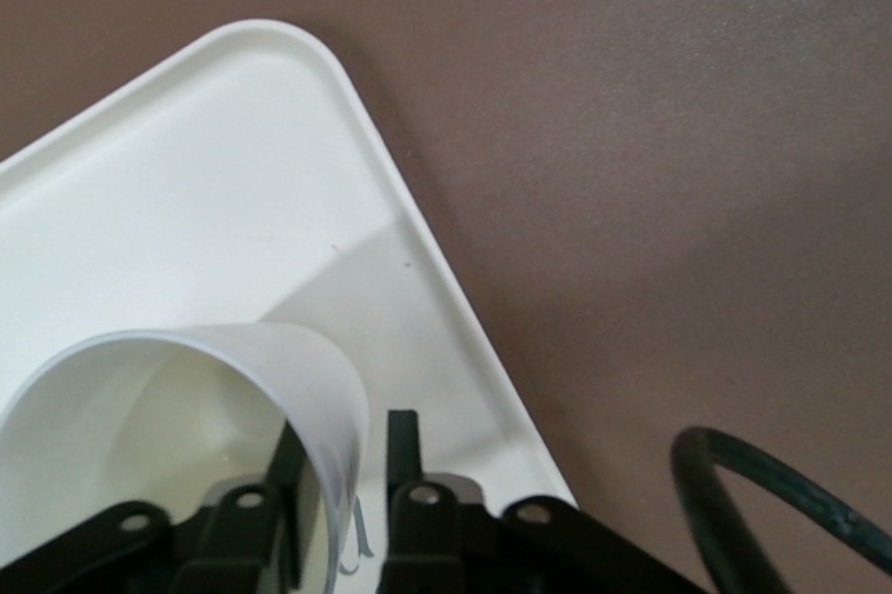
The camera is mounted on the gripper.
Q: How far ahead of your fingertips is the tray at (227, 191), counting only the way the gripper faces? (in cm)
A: 5.6 cm
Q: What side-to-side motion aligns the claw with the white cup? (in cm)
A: left 5.9 cm
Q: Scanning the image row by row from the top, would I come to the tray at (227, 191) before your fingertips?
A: yes
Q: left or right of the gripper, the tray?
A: left
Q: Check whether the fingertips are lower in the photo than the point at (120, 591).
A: no
